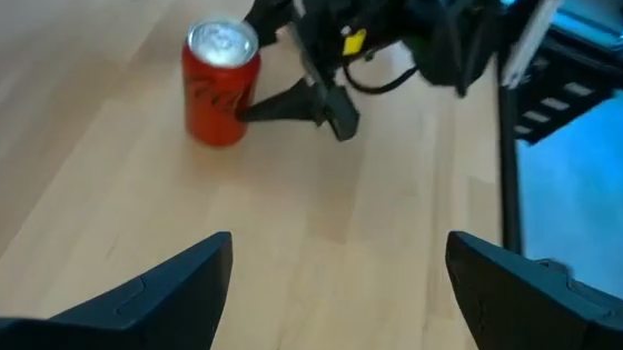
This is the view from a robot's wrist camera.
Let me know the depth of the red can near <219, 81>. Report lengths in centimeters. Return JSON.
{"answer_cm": 28.4}
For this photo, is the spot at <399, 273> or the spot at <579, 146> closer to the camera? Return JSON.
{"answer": "spot at <399, 273>"}
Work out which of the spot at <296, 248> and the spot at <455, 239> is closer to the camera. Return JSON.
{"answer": "spot at <455, 239>"}
